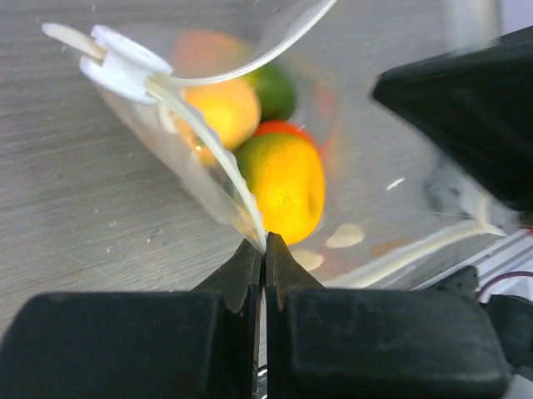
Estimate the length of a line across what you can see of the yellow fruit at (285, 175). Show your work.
Actual size ≈ 6.8 cm
Edges: (267, 134), (310, 233)
Size in pixels = √((310 − 267)² + (233 − 134)²) = 108 px
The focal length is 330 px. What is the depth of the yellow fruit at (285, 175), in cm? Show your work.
Distance from the camera = focal length × actual size / size in pixels = 330 × 6.8 / 108 = 20.8 cm
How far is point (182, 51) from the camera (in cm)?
29.2
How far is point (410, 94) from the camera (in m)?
0.14
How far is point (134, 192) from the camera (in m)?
0.29
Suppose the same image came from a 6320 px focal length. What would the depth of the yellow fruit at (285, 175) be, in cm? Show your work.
Distance from the camera = focal length × actual size / size in pixels = 6320 × 6.8 / 108 = 397.9 cm
